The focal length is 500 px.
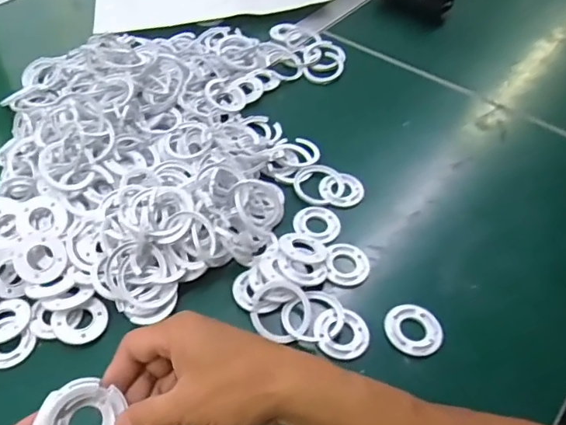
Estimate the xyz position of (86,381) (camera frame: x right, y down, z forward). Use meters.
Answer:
(-0.124, 0.107, 0.304)

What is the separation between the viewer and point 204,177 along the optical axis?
0.436m

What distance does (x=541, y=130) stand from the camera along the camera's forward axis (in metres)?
0.603

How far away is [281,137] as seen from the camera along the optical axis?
553 mm

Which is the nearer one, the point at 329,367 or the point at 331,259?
the point at 329,367

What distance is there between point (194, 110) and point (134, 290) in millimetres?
231

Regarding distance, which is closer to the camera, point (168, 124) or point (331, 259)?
point (331, 259)

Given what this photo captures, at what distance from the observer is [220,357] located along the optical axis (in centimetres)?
29.7

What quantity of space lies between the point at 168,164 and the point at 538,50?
1143 mm

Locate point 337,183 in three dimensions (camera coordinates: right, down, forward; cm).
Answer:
(5.5, -3.0, 52.3)

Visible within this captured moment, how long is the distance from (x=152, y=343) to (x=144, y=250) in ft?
0.392

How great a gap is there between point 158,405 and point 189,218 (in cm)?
16.2

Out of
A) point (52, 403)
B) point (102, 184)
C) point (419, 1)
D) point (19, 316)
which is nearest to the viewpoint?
point (52, 403)

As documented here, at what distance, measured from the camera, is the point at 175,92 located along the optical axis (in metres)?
0.551

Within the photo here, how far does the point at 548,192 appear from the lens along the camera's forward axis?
0.554 m

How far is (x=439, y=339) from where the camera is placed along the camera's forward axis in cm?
41.6

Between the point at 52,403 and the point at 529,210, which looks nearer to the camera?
the point at 52,403

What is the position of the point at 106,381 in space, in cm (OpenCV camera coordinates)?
(-11.4, 11.0, 31.2)

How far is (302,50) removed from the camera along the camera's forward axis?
2.208 ft

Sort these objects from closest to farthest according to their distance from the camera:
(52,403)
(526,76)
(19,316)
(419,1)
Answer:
1. (52,403)
2. (19,316)
3. (419,1)
4. (526,76)

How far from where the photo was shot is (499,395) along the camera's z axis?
1.273ft

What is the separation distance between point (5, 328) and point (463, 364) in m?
0.371

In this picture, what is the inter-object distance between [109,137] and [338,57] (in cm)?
32.6
